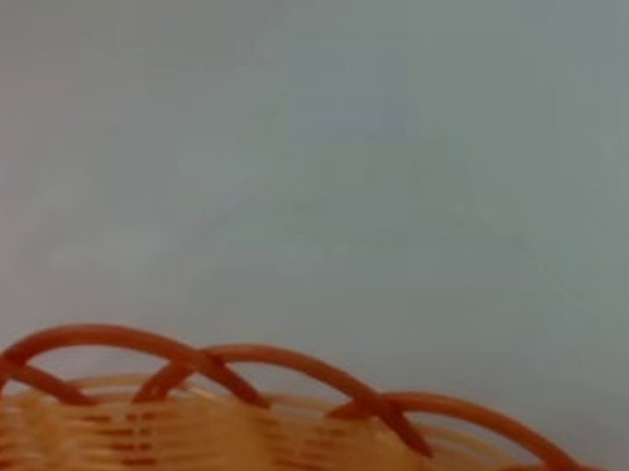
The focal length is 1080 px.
1. Does the surface at 448,455 sit beyond the 30 centimeters mark from the camera?
No
2. Please verify whether the lens is less than 10 centimeters from the surface at 395,154.
No
3. Along the viewing direction, how far away is the surface at 352,163?
22.9 centimeters
4. How far do you reckon the surface at 352,163 is from the surface at 448,455?
6.9 centimeters
5. depth from camera for the surface at 515,81
22.9 centimeters
6. distance camera the surface at 396,54
23.5 centimeters
7. What's the camera's distance to the surface at 230,330?
22.2 centimeters
8. For this image, determine the depth of the surface at 305,378.
20.5 centimeters
